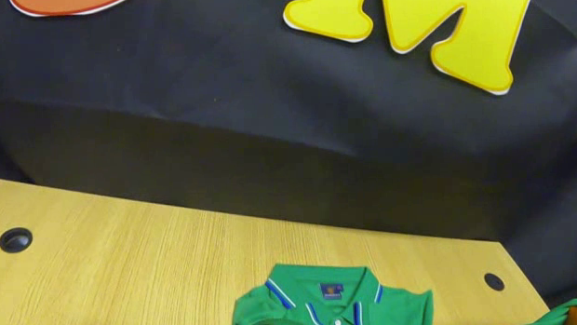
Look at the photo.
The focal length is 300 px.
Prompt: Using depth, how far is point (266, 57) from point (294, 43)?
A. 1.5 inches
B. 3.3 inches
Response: A

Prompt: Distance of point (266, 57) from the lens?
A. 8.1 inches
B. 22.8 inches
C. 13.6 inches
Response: C

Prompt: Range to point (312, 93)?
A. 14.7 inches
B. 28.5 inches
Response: A

